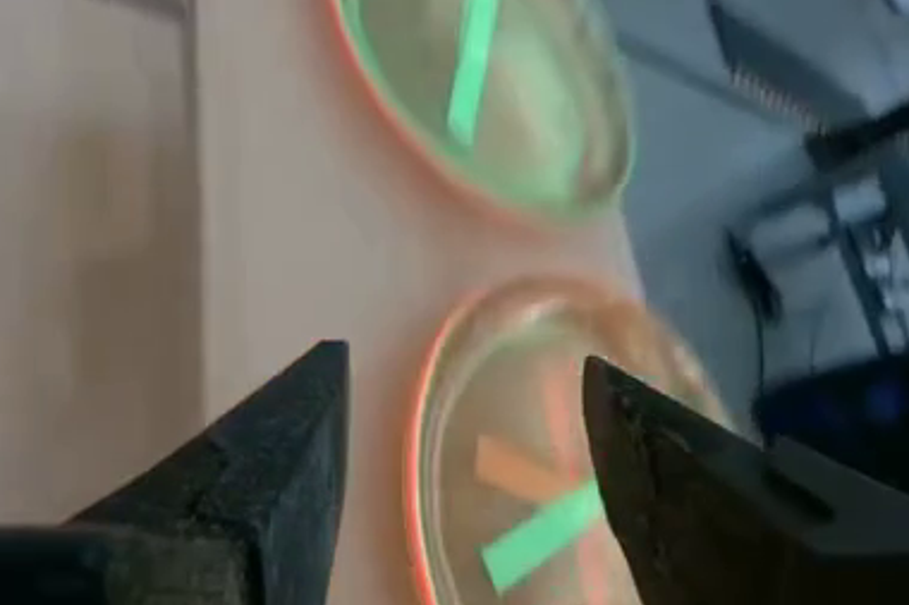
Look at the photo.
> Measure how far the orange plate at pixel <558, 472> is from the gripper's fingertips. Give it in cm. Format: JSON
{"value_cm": 14.6}
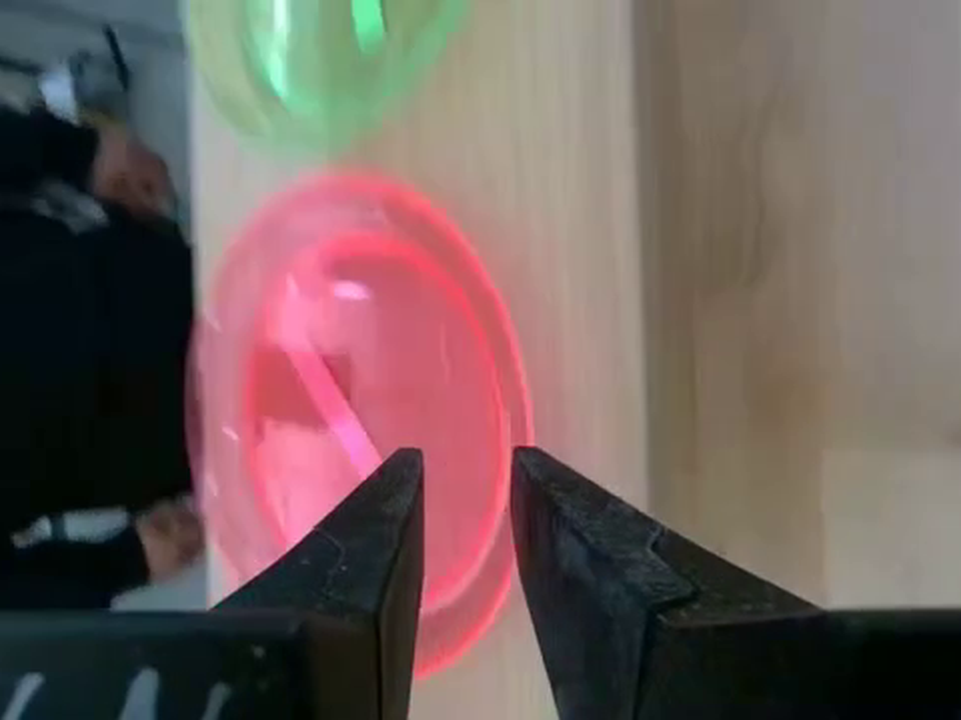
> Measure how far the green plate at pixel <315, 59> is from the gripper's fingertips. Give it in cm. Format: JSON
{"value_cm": 15.5}
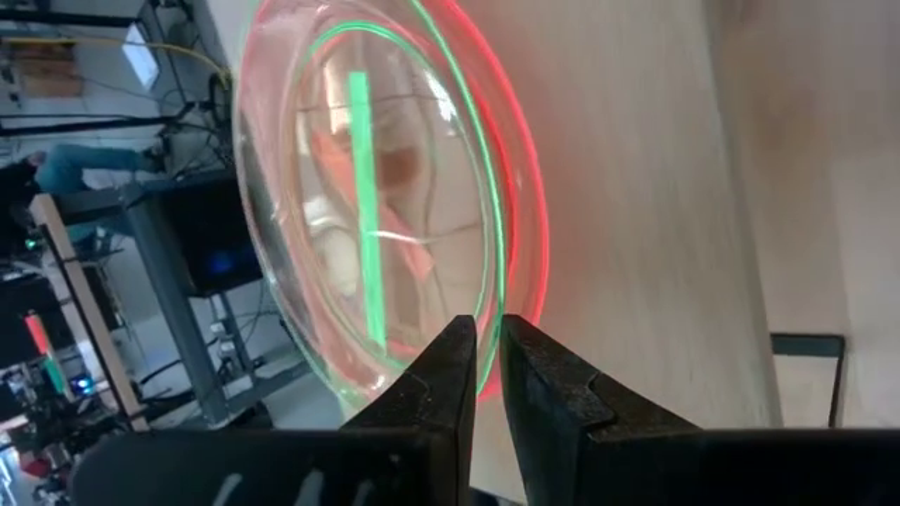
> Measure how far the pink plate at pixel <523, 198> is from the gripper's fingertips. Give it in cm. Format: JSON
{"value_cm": 3.7}
